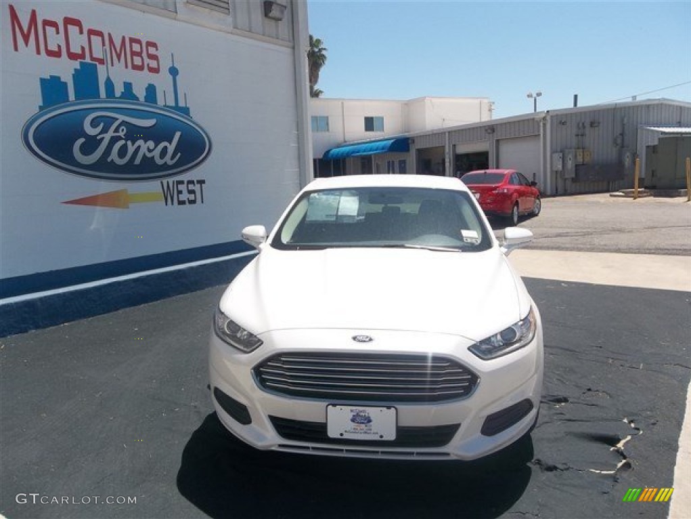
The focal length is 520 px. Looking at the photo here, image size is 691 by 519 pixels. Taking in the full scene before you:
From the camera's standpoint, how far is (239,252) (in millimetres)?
8196

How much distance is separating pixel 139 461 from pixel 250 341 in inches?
43.5

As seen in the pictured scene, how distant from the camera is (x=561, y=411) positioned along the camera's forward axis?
3597 millimetres

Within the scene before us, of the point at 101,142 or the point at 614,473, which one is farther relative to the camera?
the point at 101,142

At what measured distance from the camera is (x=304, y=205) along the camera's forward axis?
14.2 feet

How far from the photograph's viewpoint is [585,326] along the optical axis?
17.8ft

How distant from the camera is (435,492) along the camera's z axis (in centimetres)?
273

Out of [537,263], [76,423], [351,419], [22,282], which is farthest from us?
[537,263]

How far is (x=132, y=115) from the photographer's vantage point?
6584mm

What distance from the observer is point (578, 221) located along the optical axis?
14714 millimetres

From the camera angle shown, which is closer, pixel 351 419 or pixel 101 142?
pixel 351 419

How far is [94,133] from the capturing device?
6182 mm

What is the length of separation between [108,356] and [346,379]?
10.4 feet

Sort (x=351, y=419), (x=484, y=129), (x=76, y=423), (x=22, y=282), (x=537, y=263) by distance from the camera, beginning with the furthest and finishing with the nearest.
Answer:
1. (x=484, y=129)
2. (x=537, y=263)
3. (x=22, y=282)
4. (x=76, y=423)
5. (x=351, y=419)

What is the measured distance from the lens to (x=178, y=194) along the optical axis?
7252 mm

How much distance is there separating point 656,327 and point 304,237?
3853 millimetres

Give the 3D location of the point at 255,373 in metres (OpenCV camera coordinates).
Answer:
(-0.45, 0.57, 2.63)

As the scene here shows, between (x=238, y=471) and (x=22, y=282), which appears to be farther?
(x=22, y=282)

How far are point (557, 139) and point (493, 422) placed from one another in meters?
23.6

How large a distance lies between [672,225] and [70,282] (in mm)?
13068

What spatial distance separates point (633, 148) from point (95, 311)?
26.5 metres

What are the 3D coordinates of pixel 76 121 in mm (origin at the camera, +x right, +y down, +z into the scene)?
(-3075, -1576, 5998)

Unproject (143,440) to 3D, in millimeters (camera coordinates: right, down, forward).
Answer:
(-1271, 1137, 3292)
